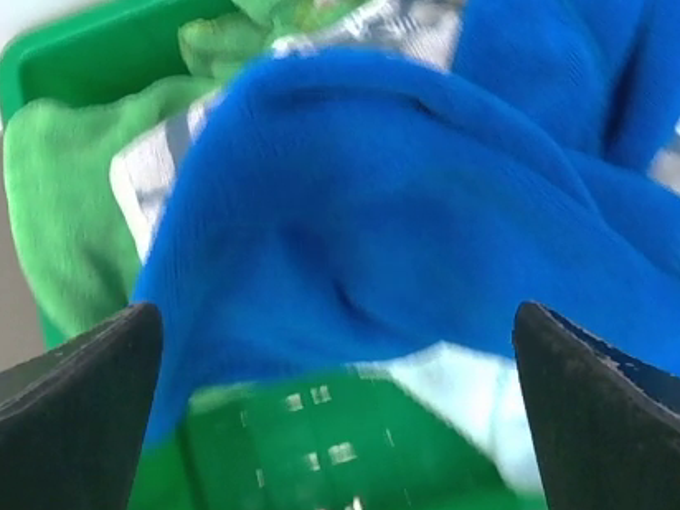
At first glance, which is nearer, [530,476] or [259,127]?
[259,127]

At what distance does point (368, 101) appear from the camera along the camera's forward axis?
15.9cm

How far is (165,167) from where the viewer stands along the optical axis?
0.225m

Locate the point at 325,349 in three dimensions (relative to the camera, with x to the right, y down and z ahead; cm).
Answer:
(-0.5, 3.1, 21.6)

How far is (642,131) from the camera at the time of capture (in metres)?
0.212

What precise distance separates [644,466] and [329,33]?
0.197 metres

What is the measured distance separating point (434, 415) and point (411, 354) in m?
0.055

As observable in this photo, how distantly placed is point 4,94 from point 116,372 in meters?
0.186

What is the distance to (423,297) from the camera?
198 mm

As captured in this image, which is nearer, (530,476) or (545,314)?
(545,314)

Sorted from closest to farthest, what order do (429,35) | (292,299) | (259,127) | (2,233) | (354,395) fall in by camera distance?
1. (259,127)
2. (292,299)
3. (429,35)
4. (354,395)
5. (2,233)

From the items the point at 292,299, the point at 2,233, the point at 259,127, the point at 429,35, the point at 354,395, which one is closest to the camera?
the point at 259,127

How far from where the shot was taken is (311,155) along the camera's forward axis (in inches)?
6.38

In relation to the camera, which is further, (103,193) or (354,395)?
(354,395)

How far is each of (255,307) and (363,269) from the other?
3.5 centimetres

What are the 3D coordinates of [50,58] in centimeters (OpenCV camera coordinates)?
(-11.7, -8.0, 25.9)

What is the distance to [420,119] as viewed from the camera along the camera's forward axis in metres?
0.162

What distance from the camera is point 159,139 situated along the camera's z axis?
22.7 cm

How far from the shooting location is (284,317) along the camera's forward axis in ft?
0.655

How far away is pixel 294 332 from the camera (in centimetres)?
20.6

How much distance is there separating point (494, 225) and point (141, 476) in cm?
16.6

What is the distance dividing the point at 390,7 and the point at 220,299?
0.420ft

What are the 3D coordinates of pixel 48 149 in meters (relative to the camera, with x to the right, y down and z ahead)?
(-0.105, -0.038, 0.233)
